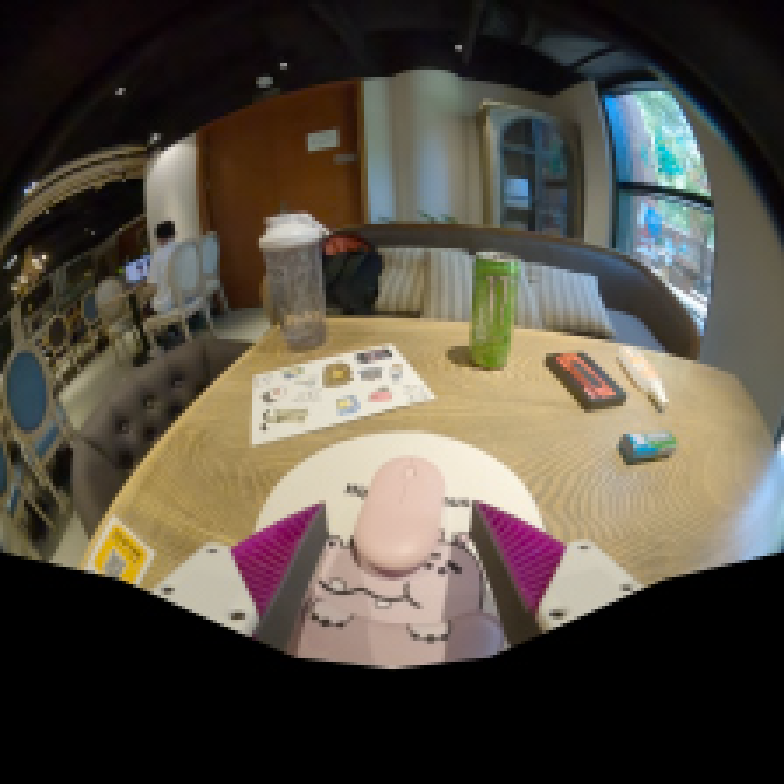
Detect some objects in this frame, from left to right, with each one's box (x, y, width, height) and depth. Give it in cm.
blue upholstered chair: [144, 242, 73, 104], 203.8 cm
blue upholstered chair: [200, 231, 31, 81], 235.4 cm
white sticker sheet: [252, 343, 182, 101], 37.6 cm
round white mouse pad: [256, 430, 290, 112], 26.9 cm
clear shaker bottle: [259, 214, 70, 136], 38.0 cm
black backpack: [322, 231, 60, 84], 127.1 cm
pink computer mouse: [354, 458, 90, 120], 20.3 cm
striped pillow: [374, 248, 53, 67], 127.2 cm
striped pillow: [424, 248, 118, 81], 113.4 cm
green drink can: [469, 252, 53, 119], 34.1 cm
striped pillow: [525, 262, 91, 78], 101.3 cm
black red cassette tape: [546, 354, 80, 56], 36.9 cm

